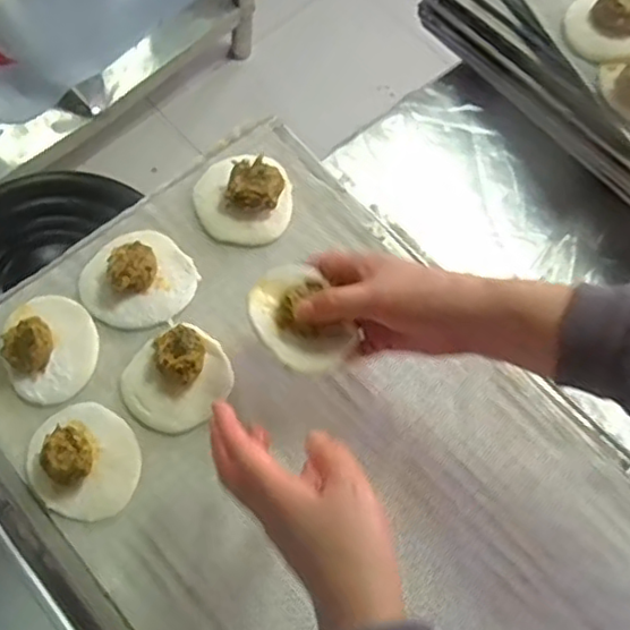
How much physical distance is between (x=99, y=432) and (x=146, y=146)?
1.191m

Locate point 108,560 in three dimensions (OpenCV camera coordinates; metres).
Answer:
(-0.160, 0.191, 0.505)

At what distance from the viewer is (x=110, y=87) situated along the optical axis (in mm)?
1515

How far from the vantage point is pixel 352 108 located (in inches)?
70.22

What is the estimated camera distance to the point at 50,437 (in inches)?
19.79

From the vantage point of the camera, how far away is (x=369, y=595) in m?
0.348

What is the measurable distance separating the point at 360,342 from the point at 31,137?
1155mm

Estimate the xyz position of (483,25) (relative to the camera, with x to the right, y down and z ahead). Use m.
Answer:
(0.157, -0.276, 0.758)

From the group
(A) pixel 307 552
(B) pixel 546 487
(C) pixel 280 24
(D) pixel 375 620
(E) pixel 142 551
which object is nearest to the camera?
(D) pixel 375 620

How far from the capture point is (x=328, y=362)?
1.706 ft

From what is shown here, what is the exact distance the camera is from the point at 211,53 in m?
1.770

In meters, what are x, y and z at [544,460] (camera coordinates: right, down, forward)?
(0.183, 0.122, 0.589)

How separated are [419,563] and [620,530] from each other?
162mm

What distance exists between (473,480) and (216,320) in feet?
0.810

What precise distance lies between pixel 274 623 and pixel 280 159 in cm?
40.7

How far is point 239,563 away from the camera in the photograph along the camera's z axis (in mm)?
520

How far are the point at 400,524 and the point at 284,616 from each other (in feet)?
0.382

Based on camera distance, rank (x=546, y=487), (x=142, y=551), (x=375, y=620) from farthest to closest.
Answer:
(x=546, y=487)
(x=142, y=551)
(x=375, y=620)

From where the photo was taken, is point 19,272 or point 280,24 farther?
point 280,24

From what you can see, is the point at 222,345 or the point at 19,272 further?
the point at 19,272

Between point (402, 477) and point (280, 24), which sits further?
point (280, 24)

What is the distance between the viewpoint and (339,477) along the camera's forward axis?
38.5 centimetres

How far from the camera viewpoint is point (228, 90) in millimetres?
1754
